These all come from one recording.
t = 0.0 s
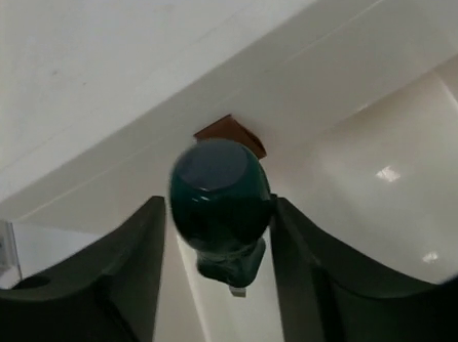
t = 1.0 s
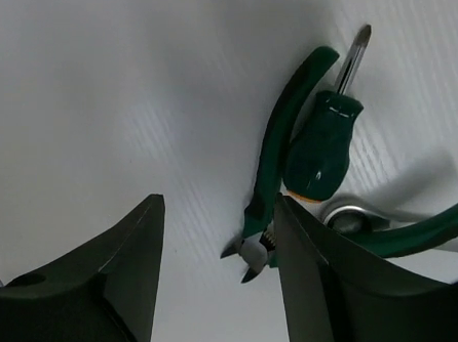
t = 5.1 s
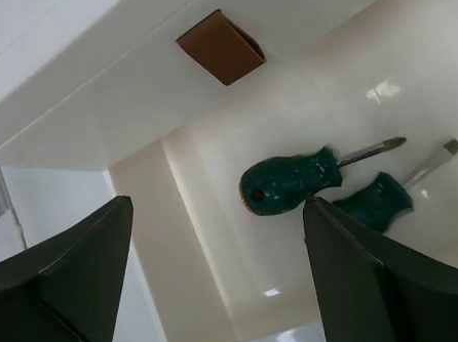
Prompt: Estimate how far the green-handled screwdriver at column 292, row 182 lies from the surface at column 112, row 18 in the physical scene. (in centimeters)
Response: 13.8 cm

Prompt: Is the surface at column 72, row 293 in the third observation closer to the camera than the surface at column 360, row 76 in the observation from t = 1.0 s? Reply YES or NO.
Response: YES

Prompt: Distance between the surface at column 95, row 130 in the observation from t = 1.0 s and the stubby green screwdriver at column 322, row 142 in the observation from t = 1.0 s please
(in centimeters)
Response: 14.0 cm

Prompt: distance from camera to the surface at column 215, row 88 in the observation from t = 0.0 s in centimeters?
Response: 15.7 cm

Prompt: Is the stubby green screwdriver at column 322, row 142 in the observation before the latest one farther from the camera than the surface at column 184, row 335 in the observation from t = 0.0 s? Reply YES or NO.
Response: NO

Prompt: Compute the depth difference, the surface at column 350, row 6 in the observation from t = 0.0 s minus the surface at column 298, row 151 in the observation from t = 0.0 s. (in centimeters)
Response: -16.1 cm

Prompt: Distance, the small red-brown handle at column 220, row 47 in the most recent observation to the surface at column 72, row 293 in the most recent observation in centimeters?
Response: 10.0 cm

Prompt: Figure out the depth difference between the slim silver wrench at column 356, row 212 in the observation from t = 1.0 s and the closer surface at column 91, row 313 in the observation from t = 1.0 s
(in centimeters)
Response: 16.7 cm

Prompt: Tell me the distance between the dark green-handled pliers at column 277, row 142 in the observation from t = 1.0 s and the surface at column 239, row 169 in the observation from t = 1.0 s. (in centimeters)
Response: 3.4 cm

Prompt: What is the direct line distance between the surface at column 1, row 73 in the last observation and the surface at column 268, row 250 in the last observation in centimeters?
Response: 18.8 cm

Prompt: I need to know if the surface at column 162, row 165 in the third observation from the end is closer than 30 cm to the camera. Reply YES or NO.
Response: YES

